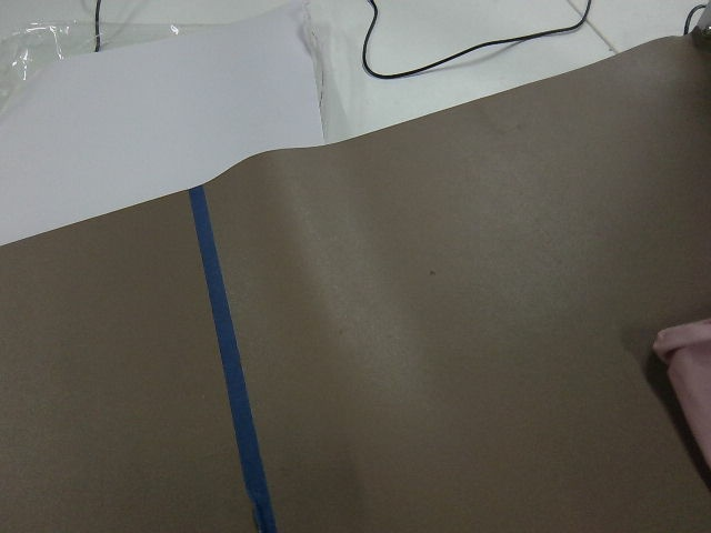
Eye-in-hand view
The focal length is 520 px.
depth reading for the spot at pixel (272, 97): 50.8 centimeters.
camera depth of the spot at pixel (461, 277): 29.0 centimeters.
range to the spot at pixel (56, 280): 31.6 centimeters.
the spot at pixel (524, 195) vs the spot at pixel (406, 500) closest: The spot at pixel (406, 500).
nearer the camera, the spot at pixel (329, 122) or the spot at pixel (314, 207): The spot at pixel (314, 207).
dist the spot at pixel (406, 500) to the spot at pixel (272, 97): 40.0 centimeters.
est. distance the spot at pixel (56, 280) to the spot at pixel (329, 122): 28.9 centimeters.
